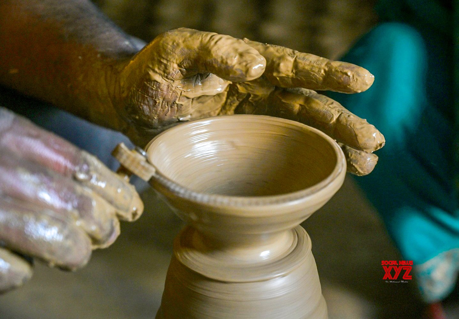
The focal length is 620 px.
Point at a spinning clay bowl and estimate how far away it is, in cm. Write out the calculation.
Pixel: (245, 174)
Edges: (156, 174), (343, 174)
Size in the image = 343 − 156 = 187 px
True size ≈ 13.0 cm
Depth = focal length × true size / size in the image = 620 × 13.0 / 187 = 43.1 cm
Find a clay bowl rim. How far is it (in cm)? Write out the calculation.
Pixel: (248, 199)
Edges: (152, 177), (344, 166)
Size in the image = √((344 − 152)² + (177 − 166)²) = 192 px
True size ≈ 11.3 cm
Depth = focal length × true size / size in the image = 620 × 11.3 / 192 = 36.5 cm
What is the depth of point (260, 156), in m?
0.450
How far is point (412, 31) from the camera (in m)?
0.533
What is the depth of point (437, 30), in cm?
52.9
